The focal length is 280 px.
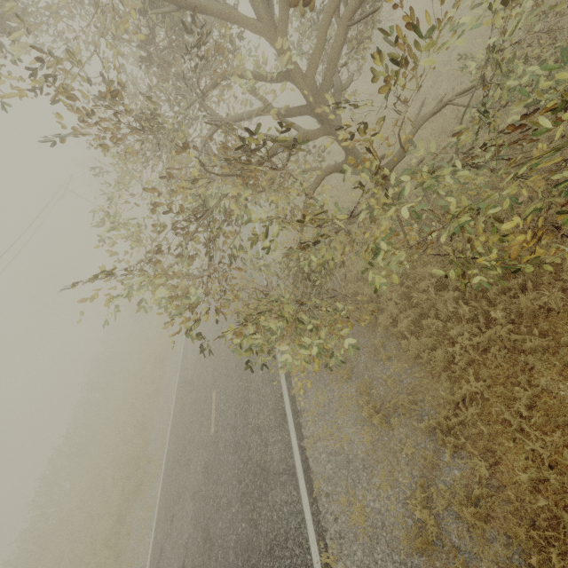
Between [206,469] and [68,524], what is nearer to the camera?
[206,469]

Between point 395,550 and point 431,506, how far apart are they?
1060mm

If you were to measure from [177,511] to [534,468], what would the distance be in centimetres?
1038

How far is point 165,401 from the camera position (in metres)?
15.3

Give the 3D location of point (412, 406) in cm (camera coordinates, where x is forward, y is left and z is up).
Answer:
(572, -258, -246)

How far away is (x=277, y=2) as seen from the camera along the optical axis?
7.75 meters

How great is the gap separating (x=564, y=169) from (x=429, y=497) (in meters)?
5.59

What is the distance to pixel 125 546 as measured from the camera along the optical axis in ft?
36.8

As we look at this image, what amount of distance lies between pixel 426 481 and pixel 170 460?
1037 centimetres

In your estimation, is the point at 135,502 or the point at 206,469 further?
the point at 135,502

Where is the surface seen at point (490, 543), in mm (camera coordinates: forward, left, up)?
(4395, -3193, -4017)

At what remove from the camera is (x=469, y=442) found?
5.27 m

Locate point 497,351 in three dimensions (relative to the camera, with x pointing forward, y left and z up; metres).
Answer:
(5.34, -4.02, -1.28)

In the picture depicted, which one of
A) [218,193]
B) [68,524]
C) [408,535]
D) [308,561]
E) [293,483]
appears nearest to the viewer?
[218,193]

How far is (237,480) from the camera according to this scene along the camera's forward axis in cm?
839

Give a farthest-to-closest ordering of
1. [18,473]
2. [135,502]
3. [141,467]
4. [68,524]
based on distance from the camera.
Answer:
[18,473]
[68,524]
[141,467]
[135,502]

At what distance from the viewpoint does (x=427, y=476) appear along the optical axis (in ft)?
17.6

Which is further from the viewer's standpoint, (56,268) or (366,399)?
(56,268)

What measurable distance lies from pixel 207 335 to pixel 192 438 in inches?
202

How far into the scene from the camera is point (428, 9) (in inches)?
604
